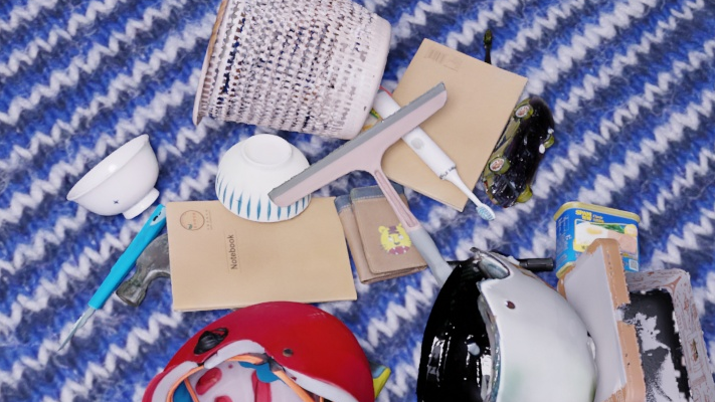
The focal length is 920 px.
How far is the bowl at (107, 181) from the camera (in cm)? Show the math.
Opposite edges: (67, 199), (148, 136)
Actual size across the view ~ 12.2 cm
Size in the image = sqrt((148 - 67)**2 + (199 - 136)**2) = 103 px
Distance from the camera = focal length * actual size / size in the image = 920 * 12.2 / 103 = 109.0 cm
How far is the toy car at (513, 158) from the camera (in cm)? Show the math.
Opposite edges: (540, 97), (495, 206)
Actual size across the view ~ 14.9 cm
Size in the image = sqrt((540 - 495)**2 + (206 - 97)**2) = 118 px
Distance from the camera = focal length * actual size / size in the image = 920 * 14.9 / 118 = 116.2 cm
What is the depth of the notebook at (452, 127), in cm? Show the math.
Opposite edges: (474, 57), (410, 189)
Actual size across the view ~ 18.5 cm
Size in the image = sqrt((474 - 410)**2 + (189 - 57)**2) = 147 px
Distance from the camera = focal length * actual size / size in the image = 920 * 18.5 / 147 = 115.8 cm
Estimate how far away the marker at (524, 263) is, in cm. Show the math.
Opposite edges: (450, 265), (555, 262)
Actual size across the view ~ 12.7 cm
Size in the image = sqrt((555 - 450)**2 + (265 - 262)**2) = 105 px
Distance from the camera = focal length * actual size / size in the image = 920 * 12.7 / 105 = 111.3 cm
